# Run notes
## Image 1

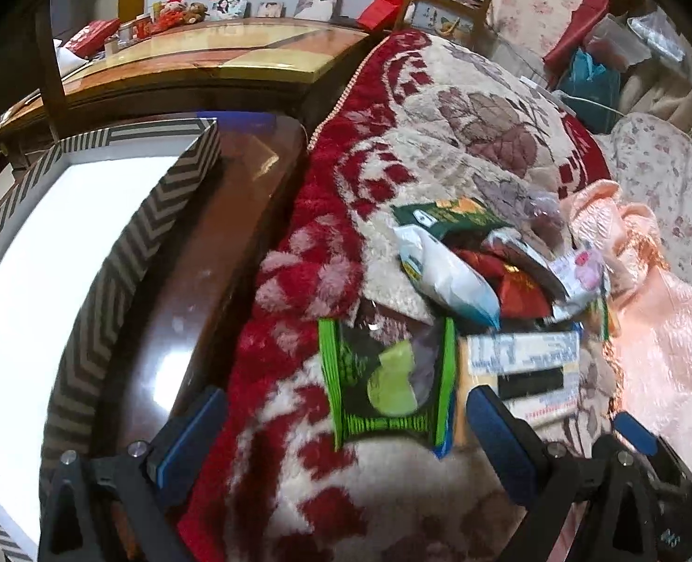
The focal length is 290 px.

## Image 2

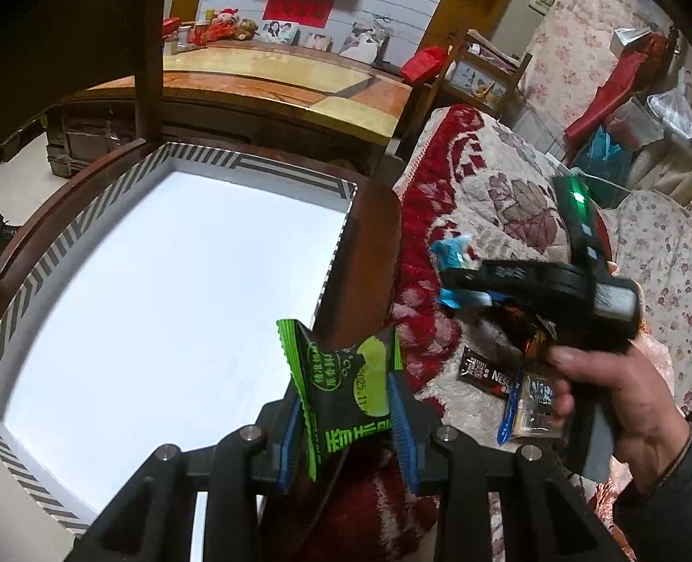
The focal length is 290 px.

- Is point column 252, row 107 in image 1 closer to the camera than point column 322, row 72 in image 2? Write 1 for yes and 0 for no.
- 1
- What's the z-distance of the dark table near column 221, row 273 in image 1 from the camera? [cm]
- About 15.1 cm
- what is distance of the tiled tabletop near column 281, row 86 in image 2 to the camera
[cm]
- About 52.6 cm
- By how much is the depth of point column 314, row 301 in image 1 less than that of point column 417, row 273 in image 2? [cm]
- 13.5 cm
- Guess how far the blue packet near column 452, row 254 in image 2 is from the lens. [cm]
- About 27.0 cm
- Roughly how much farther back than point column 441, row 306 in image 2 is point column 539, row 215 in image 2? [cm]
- About 17.0 cm
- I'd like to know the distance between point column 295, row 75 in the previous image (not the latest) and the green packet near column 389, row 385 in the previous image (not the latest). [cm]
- About 45.0 cm
